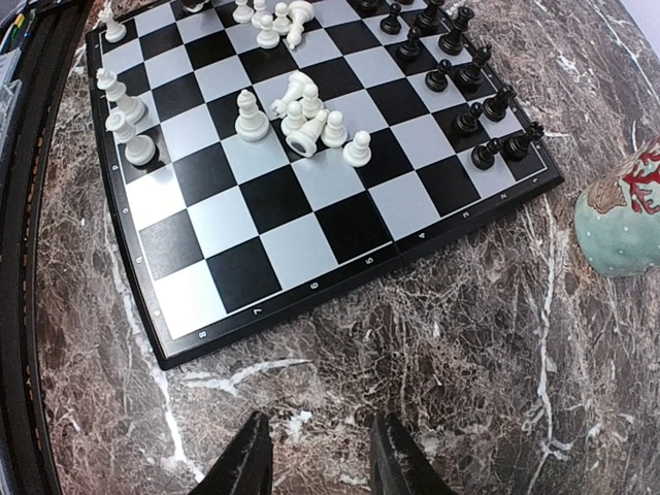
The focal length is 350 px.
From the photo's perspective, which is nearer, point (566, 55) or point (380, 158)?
point (380, 158)

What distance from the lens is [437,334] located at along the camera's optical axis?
0.194 m

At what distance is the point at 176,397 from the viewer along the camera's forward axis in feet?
0.584

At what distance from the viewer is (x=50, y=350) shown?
0.582ft

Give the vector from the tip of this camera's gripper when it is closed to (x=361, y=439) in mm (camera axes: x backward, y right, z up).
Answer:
(-85, 23, -56)

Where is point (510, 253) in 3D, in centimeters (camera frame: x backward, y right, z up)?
(-20.7, 12.4, -0.3)

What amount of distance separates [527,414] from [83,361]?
0.283 m

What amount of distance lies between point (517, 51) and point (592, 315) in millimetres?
233

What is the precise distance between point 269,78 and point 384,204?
10.9cm

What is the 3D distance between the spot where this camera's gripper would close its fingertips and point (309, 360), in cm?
9.4

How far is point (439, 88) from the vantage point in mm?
210

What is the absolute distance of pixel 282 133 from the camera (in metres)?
0.199

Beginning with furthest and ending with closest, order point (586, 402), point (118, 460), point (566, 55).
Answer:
point (566, 55) > point (586, 402) > point (118, 460)

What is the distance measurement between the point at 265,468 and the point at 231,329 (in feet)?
0.309

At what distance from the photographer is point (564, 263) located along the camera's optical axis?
207 mm

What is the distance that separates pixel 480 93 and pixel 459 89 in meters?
0.016

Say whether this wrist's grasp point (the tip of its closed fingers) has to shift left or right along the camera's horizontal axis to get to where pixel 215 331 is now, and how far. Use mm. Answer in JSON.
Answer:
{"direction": "left", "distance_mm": 54}

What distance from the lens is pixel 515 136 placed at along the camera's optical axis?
0.652 feet

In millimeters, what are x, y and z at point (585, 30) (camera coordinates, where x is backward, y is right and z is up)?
(-274, 305, 251)

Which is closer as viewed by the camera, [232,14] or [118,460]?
[118,460]

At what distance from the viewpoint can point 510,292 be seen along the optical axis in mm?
201

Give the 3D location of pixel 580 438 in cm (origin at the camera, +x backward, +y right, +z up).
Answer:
(-17.9, 18.5, -13.6)

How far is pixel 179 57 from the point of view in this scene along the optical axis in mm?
210

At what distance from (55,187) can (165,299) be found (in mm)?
132

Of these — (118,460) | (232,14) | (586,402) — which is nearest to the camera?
(118,460)

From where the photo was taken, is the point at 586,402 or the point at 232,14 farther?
the point at 232,14

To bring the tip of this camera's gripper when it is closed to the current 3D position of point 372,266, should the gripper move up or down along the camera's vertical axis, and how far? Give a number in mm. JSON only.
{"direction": "up", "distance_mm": 42}
